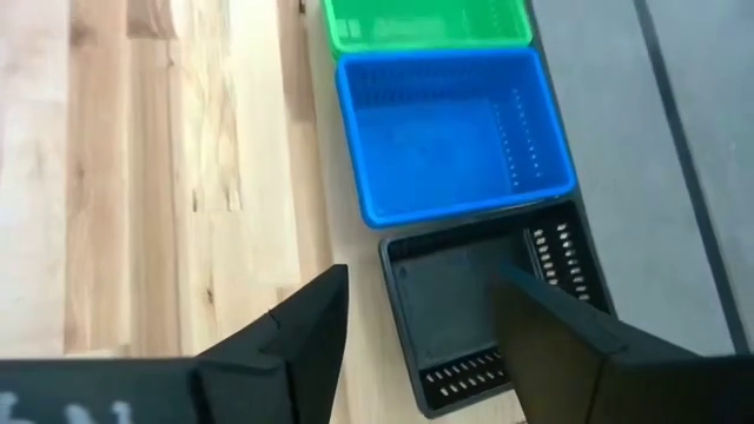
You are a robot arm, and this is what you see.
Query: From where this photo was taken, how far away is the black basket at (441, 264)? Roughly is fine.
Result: 315 millimetres
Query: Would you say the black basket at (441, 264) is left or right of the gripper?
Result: Right
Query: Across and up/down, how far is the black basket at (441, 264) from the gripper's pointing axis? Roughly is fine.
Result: 40 millimetres to the right, then 95 millimetres down
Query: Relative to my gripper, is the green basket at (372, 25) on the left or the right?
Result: Left
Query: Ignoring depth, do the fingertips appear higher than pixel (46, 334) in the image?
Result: Yes
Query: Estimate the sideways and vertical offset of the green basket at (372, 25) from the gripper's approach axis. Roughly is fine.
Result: 17 millimetres to the left, then 93 millimetres up
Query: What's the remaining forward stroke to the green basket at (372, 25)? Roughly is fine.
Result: 268 millimetres
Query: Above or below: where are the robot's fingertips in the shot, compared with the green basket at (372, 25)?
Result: Below
